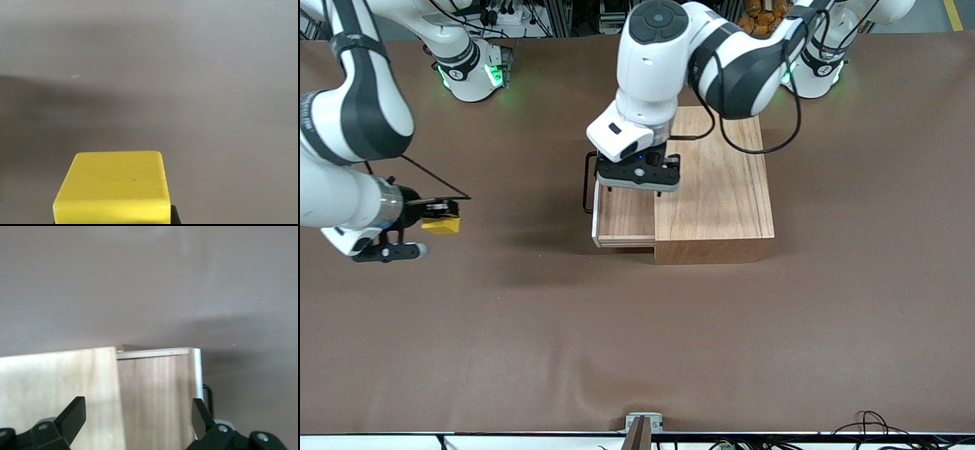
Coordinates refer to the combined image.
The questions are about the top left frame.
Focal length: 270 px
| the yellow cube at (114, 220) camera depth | 122 millimeters |
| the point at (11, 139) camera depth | 464 millimeters |
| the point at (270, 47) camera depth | 380 millimeters |
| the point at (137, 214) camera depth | 121 millimeters |
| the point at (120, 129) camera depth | 443 millimeters |
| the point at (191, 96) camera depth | 414 millimeters |
